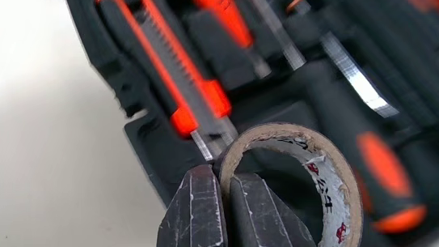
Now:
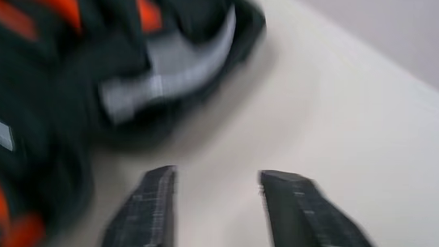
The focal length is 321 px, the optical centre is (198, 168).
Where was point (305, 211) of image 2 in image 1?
on the gripper
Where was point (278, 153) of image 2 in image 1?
out of view
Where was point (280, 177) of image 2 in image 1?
on the gripper
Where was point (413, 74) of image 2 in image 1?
out of view
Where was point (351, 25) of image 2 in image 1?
out of view
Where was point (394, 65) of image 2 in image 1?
out of view
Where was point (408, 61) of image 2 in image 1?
out of view
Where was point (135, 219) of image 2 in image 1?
on the gripper
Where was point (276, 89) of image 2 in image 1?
out of view
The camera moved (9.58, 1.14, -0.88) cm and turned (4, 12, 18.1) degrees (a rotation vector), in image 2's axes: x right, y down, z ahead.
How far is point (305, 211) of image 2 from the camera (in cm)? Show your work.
In image 1: it moves with the camera, so can't triangulate
Estimated depth ≈ 7.4 cm
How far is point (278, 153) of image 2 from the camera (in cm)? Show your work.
In image 1: out of view, so can't triangulate
Estimated depth ≈ 17.8 cm
